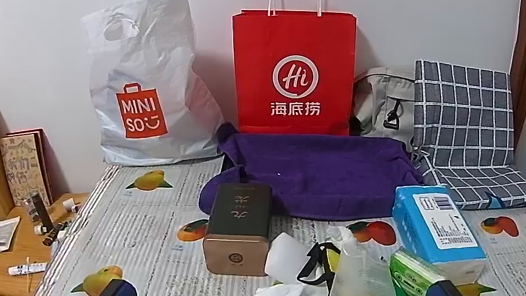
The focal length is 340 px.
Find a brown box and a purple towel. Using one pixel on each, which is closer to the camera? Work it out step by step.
Brown box: pixel (237, 233), depth ≈ 41.3 cm
Purple towel: pixel (316, 177), depth ≈ 62.0 cm
Compare the depths: 41.3 < 62.0
Answer: brown box
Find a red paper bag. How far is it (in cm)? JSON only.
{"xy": [293, 75], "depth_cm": 62.4}
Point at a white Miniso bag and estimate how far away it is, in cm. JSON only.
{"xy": [148, 98], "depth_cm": 54.2}
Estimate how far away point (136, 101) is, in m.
0.545
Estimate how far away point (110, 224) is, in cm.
50.7
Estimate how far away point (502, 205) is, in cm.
54.7
